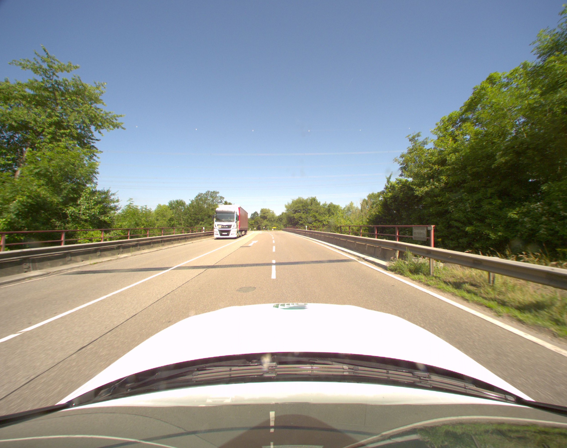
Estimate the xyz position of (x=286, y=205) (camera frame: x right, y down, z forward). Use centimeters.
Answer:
(-52, -576, 7028)

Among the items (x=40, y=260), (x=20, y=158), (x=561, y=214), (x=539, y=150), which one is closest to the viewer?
(x=561, y=214)

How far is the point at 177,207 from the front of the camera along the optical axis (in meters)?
67.2

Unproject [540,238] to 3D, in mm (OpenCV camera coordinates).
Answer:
(7184, 432, 6014)

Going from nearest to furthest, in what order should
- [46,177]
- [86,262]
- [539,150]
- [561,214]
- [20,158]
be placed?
1. [561,214]
2. [539,150]
3. [86,262]
4. [46,177]
5. [20,158]

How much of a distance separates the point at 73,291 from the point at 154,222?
55.6 feet

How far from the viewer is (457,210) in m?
8.29

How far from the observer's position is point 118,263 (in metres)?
8.90

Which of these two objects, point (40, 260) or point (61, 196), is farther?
point (61, 196)

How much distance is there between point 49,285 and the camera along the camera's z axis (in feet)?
18.5

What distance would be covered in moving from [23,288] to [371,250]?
438 inches

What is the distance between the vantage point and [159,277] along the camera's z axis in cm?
632

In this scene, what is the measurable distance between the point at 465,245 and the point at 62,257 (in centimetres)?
1531

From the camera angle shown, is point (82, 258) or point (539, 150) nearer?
point (539, 150)

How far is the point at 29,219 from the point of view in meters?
9.77

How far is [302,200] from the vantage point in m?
64.8

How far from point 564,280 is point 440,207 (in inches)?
259

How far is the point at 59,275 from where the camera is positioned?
6850 mm

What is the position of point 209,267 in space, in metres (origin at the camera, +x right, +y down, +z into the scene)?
(-2.83, 1.61, 7.72)

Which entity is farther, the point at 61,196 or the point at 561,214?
the point at 61,196

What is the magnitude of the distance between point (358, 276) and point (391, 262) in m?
1.56

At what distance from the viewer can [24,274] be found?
6.58m

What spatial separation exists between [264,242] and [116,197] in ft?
38.7
